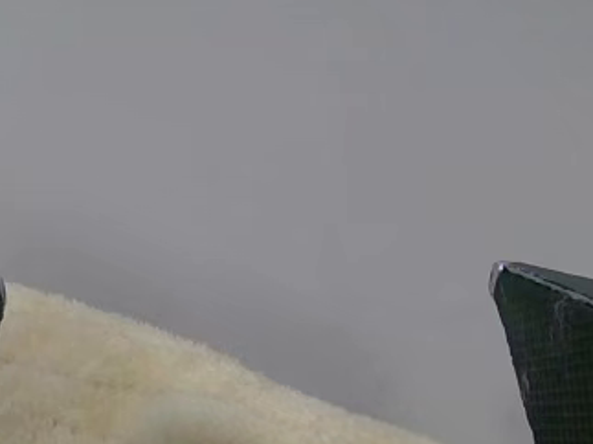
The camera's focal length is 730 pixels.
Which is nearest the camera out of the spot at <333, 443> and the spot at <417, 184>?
the spot at <333, 443>
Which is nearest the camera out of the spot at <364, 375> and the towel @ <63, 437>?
the towel @ <63, 437>
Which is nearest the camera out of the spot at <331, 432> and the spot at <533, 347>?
the spot at <533, 347>
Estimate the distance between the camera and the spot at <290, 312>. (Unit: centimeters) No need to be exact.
around 19 centimetres
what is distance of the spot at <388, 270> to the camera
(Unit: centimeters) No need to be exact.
around 21 centimetres
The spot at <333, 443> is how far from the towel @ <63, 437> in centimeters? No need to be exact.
around 5 centimetres
